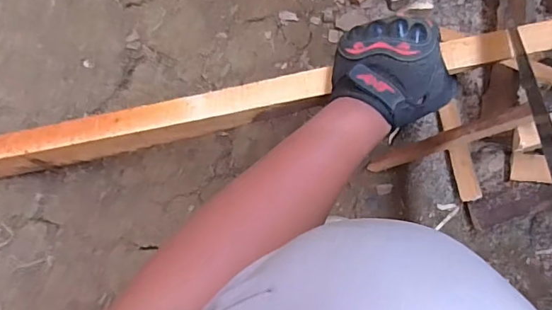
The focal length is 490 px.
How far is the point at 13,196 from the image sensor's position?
26.22 inches

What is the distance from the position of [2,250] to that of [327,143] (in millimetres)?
472

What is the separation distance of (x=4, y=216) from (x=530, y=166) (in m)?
0.67

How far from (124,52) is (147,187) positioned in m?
0.18

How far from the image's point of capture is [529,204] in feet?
1.95

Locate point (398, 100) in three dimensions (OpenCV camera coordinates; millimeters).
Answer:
(109, -48, 418)

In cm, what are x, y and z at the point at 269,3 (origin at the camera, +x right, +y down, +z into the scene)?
(-0.3, -20.5, 68.9)

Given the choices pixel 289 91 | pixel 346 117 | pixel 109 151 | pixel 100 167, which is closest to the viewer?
pixel 346 117

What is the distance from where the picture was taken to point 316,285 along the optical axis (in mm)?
170

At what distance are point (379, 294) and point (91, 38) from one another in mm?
630

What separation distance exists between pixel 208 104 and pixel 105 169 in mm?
202

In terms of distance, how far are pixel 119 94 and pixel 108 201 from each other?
14.0 centimetres

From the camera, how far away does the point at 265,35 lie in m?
0.68

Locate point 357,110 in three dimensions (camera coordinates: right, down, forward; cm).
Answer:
(7.0, -3.7, 40.8)

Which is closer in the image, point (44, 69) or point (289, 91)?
point (289, 91)

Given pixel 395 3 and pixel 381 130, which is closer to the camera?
pixel 381 130

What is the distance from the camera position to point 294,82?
51.1cm

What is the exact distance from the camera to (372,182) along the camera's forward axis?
0.64m

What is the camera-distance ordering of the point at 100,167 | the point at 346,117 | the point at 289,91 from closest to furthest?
the point at 346,117 < the point at 289,91 < the point at 100,167

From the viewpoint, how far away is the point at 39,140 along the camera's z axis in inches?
23.50

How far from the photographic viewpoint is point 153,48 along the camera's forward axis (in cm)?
69.1

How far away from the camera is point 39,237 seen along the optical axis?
65.6 centimetres
